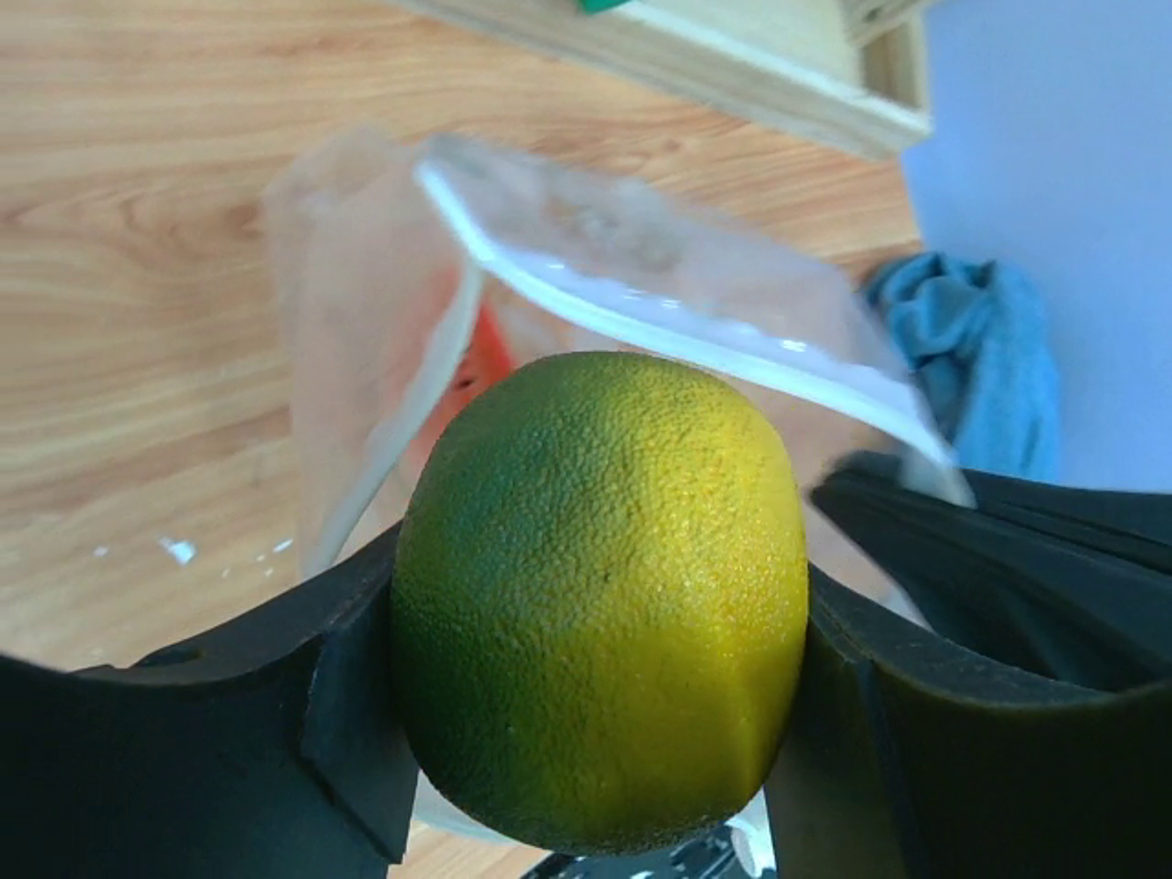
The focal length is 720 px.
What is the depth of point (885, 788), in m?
0.077
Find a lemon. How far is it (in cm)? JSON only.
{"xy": [599, 594], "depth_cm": 8.2}
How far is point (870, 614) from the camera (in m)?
0.096
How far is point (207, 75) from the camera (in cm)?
32.9
